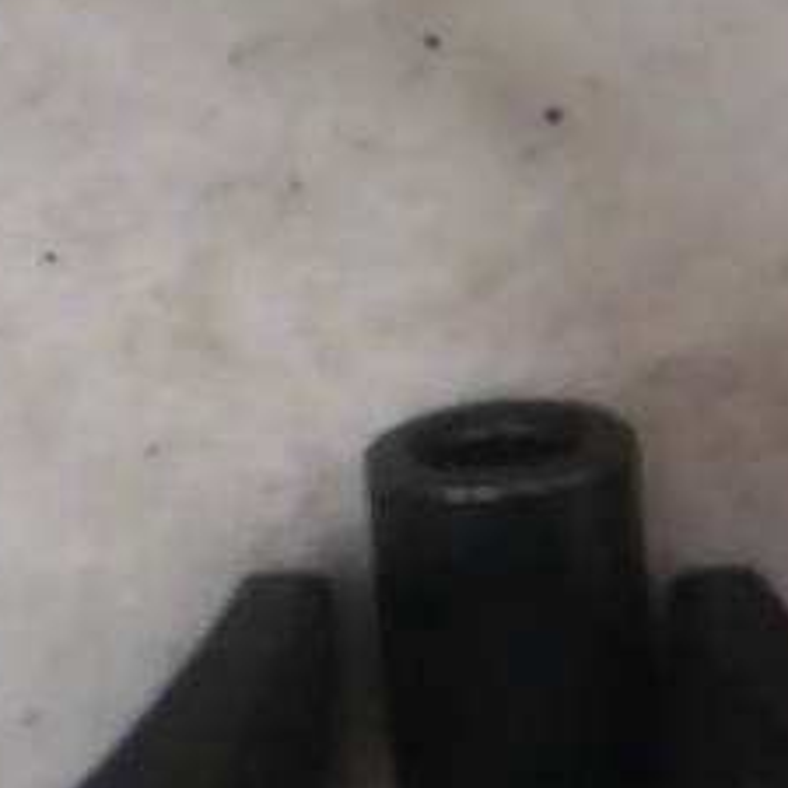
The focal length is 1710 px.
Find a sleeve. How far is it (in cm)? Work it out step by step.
Position in the image: (509, 754)
Opposite edges: (386, 708), (658, 680)
Apparent size = √((658 - 386)² + (708 - 680)²) = 273 px
Real size ≈ 1.7 cm
Depth = focal length × real size / apparent size = 1710 × 1.7 / 273 = 10.6 cm
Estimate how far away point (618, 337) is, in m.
0.116
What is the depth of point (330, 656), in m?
0.111
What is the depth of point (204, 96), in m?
0.113
